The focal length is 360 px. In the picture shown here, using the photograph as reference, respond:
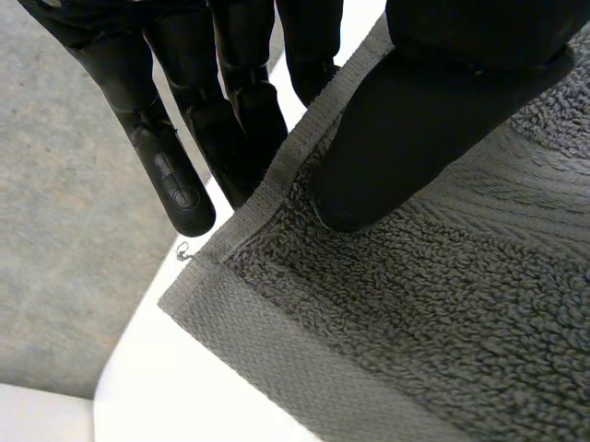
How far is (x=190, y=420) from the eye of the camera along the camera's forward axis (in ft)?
1.038

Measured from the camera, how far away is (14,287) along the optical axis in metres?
0.471

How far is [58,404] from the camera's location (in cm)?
48.1

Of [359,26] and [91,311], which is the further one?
[91,311]

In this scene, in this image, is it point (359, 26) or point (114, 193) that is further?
point (114, 193)

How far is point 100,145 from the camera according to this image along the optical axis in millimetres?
492

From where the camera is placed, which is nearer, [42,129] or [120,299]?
[42,129]

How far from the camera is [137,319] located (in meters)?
0.531

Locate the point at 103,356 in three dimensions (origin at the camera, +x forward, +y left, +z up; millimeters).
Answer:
(541, 290, -200)

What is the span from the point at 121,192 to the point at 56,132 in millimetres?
109

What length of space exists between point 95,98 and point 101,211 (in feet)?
0.504

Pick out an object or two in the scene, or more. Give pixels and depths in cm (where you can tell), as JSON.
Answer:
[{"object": "grey terry towel", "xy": [433, 313]}, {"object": "white bench", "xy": [185, 396], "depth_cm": 34.1}]

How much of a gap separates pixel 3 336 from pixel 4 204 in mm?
176

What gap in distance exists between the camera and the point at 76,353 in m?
0.522

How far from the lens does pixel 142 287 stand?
1.816 feet

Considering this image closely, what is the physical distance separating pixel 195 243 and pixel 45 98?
0.262 metres

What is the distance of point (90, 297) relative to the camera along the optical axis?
20.49 inches

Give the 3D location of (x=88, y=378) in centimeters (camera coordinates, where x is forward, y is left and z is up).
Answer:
(53.5, 31.0, -23.2)
